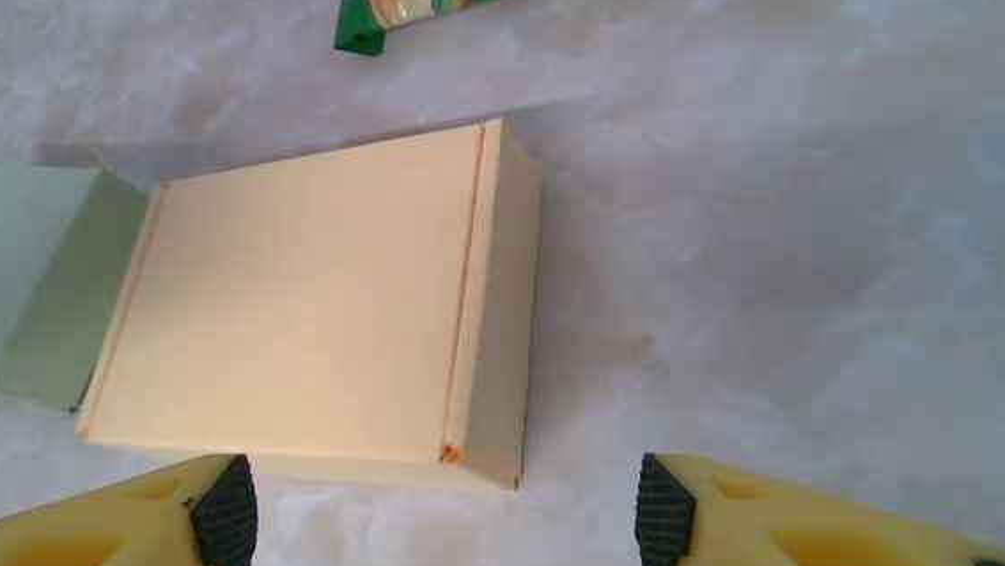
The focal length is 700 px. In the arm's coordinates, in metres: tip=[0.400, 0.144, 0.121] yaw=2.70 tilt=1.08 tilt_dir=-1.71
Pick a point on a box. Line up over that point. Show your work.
Box: pixel (323, 320)
Spot straight below the gripper: (654, 564)
Offset right in the image ≈ -0.078 m
Offset up in the image ≈ 0.067 m
Image right, in the arm's axes = (cos(yaw), sin(yaw)) = (cos(2.70), sin(2.70)) = (-0.904, 0.427)
Image up, in the arm's axes = (-sin(yaw), cos(yaw)) = (-0.427, -0.904)
Move = offset right × image right + offset up × image up = -0.078 × (-0.904, 0.427) + 0.067 × (-0.427, -0.904) = (0.042, -0.094) m
Goal = tip + move = (0.400, 0.144) + (0.042, -0.094) = (0.442, 0.050) m
Length of the move = √(0.042² + (-0.094)²) = 0.103 m
Already lined up (within 0.02 m)? 0.103 ≥ 0.02, so no
